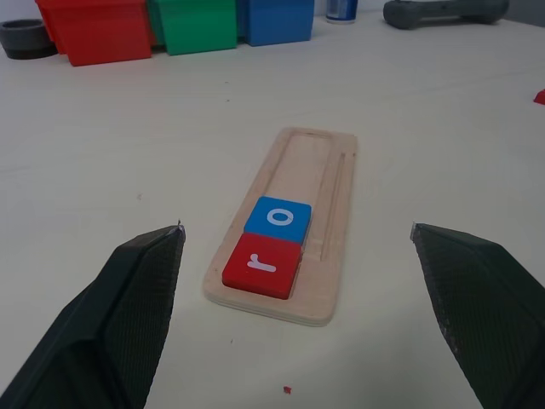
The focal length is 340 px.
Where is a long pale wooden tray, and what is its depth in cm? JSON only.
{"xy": [329, 183], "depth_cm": 21.3}
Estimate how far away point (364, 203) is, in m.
0.205
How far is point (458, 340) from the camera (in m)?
0.080
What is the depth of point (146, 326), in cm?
7.4
